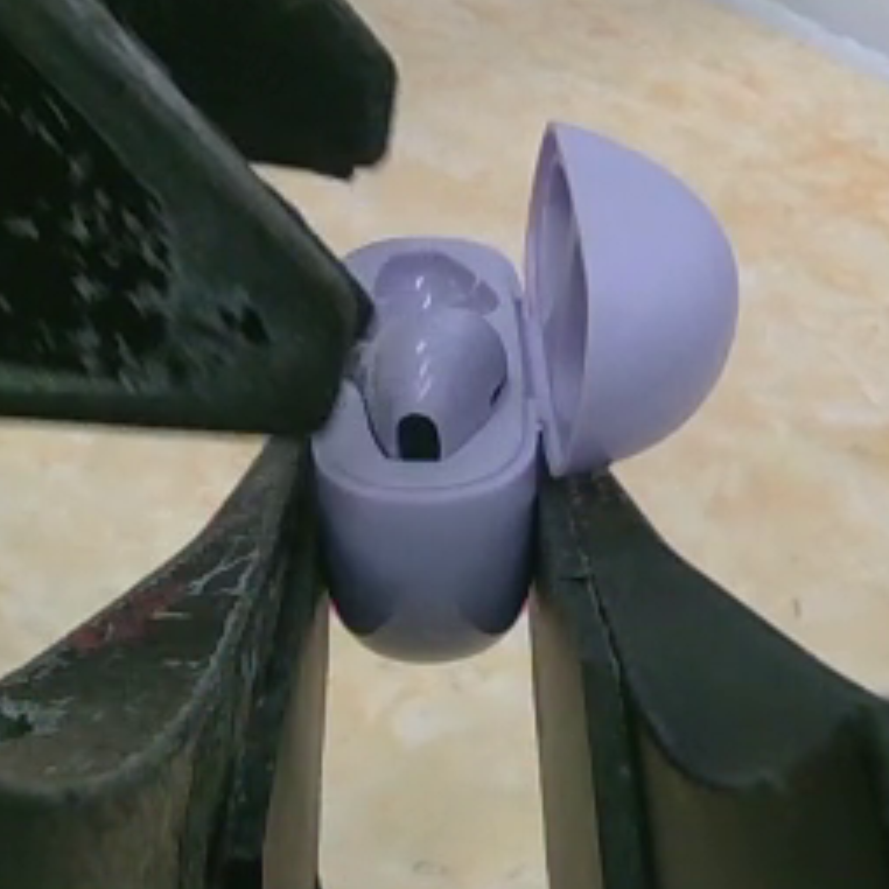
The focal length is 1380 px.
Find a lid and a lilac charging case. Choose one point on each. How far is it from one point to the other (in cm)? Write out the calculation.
Lid: pixel (631, 264), depth ~ 12.0 cm
Lilac charging case: pixel (491, 376), depth ~ 12.7 cm
Gap in the image plane ~ 1.6 cm
Depth gap = 12.7 - 12.0 = 0.7 cm
Straight-line distance = sqrt(gap in the image plane**2 + depth gap**2) = sqrt(1.6**2 + 0.7**2) = 1.7 cm
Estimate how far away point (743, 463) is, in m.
0.454
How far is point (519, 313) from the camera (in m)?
0.138
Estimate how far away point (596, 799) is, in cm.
8.1
